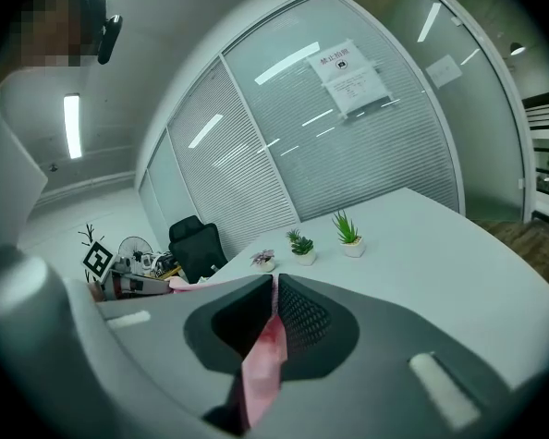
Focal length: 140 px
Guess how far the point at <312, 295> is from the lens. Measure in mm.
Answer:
75 mm.
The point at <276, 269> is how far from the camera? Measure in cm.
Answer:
49.4 cm.
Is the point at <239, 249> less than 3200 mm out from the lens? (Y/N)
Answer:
Y.
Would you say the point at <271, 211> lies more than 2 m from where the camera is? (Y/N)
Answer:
N.
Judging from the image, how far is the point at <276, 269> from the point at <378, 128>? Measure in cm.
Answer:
88.8 cm.
